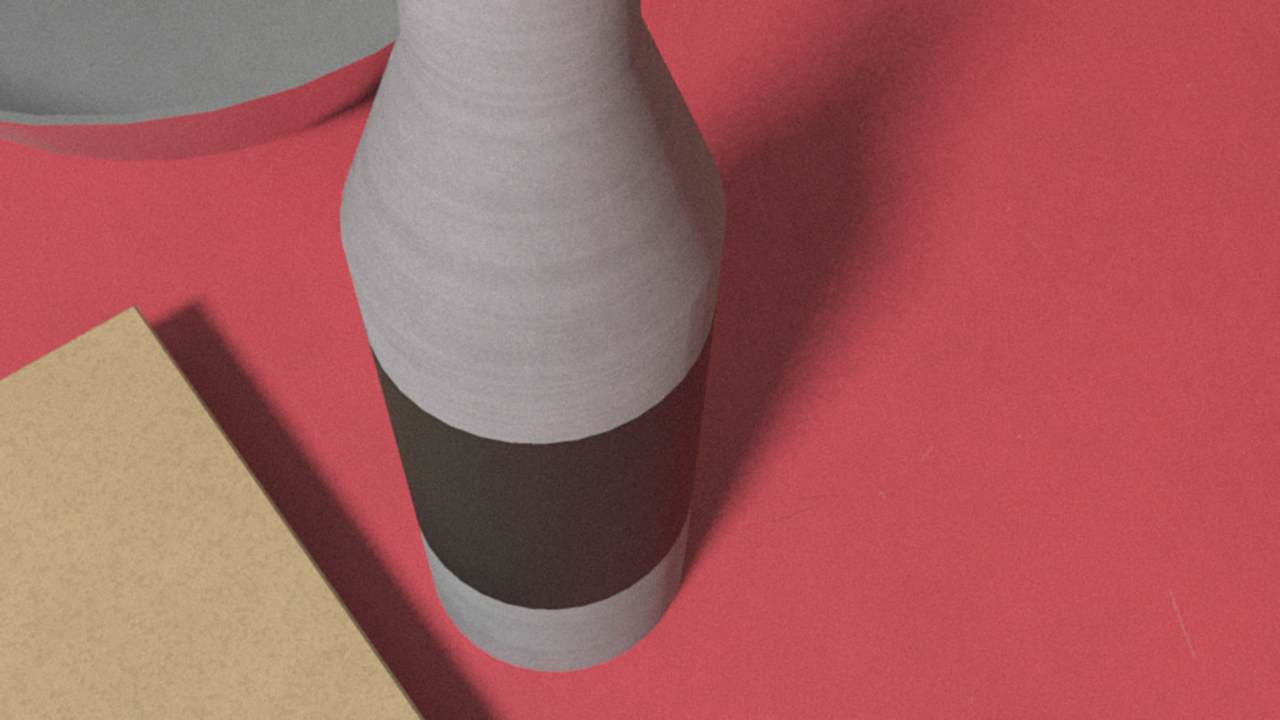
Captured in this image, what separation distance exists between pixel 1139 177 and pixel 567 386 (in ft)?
0.809

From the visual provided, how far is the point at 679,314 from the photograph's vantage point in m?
0.221

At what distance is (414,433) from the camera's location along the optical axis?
0.251m

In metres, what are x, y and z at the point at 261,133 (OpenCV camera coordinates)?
(-0.102, -0.061, 0.396)

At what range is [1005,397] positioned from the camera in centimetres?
37.3

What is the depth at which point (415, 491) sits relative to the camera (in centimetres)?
28.2

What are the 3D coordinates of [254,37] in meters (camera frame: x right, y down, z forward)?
(-0.110, -0.092, 0.422)

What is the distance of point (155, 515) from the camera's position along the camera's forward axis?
12.92 inches

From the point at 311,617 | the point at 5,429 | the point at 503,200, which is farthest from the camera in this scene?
the point at 5,429

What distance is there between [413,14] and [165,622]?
183 mm

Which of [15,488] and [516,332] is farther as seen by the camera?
[15,488]

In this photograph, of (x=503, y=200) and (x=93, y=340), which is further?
(x=93, y=340)

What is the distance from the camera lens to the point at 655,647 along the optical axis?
0.338 metres

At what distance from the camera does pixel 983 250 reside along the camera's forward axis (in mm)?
395

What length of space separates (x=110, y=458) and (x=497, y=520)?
4.68 inches

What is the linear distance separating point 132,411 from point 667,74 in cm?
18.7

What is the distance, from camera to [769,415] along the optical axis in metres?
0.369

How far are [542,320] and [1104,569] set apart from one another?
0.642 ft

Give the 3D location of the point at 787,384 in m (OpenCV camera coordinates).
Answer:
(0.037, 0.006, 0.373)

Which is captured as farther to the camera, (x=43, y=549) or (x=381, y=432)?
(x=381, y=432)

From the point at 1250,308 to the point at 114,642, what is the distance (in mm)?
292

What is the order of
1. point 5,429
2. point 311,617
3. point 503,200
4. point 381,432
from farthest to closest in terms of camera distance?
point 381,432 → point 5,429 → point 311,617 → point 503,200

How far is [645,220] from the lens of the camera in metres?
0.206
